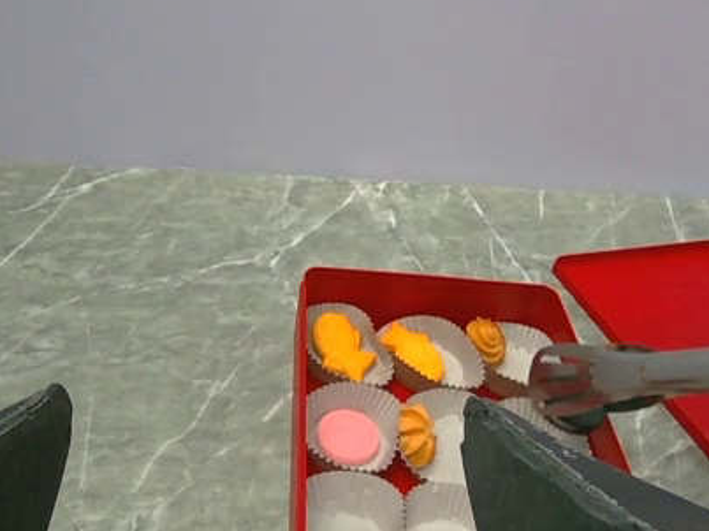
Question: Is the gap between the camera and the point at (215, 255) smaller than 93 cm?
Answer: Yes.

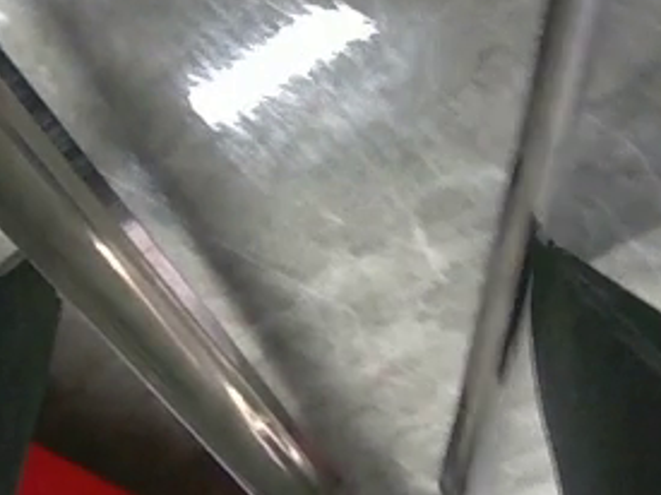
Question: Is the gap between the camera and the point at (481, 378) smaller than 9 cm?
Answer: No.

